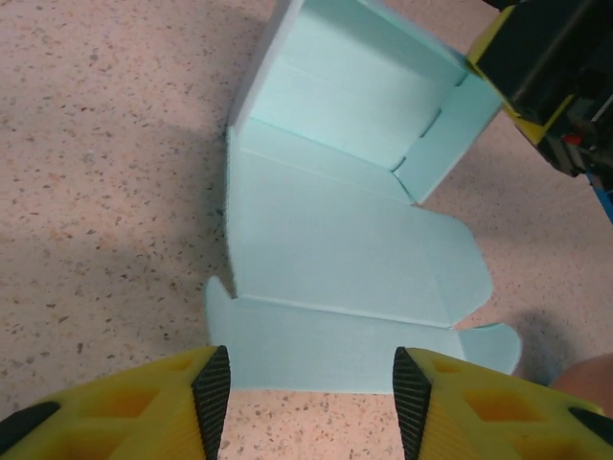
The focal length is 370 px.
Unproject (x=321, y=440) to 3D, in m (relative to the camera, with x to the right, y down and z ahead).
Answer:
(0.008, 0.109, 0.192)

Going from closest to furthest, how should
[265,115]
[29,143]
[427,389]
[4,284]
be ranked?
[427,389] → [4,284] → [29,143] → [265,115]

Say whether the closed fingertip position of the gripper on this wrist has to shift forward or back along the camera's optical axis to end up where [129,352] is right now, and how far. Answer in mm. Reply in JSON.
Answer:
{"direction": "forward", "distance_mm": 73}

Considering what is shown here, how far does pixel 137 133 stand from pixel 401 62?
0.545 feet

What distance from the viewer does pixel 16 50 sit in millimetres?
196

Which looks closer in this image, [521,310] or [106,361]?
[106,361]

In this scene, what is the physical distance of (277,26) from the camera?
0.183 m

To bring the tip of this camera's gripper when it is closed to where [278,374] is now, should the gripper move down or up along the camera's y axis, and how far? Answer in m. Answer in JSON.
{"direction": "down", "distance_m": 0.032}

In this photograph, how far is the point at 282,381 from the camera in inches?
6.65

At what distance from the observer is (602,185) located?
8.45 inches

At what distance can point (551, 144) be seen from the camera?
20.2cm

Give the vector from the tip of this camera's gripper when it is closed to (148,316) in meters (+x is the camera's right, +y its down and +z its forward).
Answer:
(-0.076, 0.007, 0.082)

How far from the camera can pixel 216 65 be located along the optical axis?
26.4 cm

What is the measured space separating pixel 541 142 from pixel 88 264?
0.788 feet

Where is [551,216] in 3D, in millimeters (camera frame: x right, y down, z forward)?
(290, -16, 438)

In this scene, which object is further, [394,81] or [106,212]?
[394,81]

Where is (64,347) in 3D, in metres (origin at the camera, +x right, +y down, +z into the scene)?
(-0.101, 0.049, 0.154)

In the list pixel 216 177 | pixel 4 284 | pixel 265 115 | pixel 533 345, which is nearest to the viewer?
pixel 4 284

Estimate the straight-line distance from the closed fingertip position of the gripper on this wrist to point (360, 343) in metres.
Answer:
0.115

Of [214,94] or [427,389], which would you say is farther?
[214,94]

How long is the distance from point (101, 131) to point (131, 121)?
0.019m

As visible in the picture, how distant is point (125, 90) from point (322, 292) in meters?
0.165

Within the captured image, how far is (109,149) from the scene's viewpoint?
7.85 inches

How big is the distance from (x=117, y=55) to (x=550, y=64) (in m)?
0.242

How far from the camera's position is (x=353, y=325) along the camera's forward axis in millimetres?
206

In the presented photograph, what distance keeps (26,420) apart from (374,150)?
0.264 metres

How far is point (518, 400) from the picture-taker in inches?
2.58
